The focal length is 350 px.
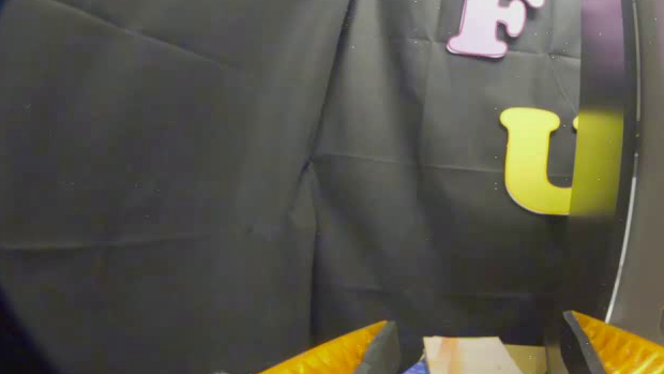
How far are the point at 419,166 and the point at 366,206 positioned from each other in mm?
207

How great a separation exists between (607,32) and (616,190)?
0.278 metres

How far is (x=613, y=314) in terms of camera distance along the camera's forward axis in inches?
11.03

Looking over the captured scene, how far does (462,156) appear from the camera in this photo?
946 mm

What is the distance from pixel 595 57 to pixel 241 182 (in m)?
0.832

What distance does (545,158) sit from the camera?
845 millimetres

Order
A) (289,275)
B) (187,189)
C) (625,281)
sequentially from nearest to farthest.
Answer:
1. (625,281)
2. (187,189)
3. (289,275)

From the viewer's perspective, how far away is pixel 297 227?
0.998 metres

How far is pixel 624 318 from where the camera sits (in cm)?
24.5

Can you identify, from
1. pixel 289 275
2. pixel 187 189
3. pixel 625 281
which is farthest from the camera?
pixel 289 275

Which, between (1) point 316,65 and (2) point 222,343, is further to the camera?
(1) point 316,65

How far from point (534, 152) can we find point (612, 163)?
23.78 inches

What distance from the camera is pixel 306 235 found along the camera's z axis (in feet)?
3.356

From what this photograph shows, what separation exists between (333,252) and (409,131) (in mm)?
478

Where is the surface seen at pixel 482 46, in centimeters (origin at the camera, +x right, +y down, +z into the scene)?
(45.4, -51.5, 93.0)

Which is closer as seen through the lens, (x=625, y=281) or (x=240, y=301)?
(x=625, y=281)

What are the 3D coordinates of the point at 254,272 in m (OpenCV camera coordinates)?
(-0.224, 0.256, 0.891)

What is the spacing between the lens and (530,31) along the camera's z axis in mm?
868

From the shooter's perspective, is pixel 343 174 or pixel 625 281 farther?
pixel 343 174

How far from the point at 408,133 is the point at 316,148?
0.290 m

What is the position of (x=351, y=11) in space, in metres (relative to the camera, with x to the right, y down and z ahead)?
(0.021, -0.682, 1.060)

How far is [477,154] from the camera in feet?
3.055

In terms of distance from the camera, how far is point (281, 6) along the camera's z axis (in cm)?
85.6
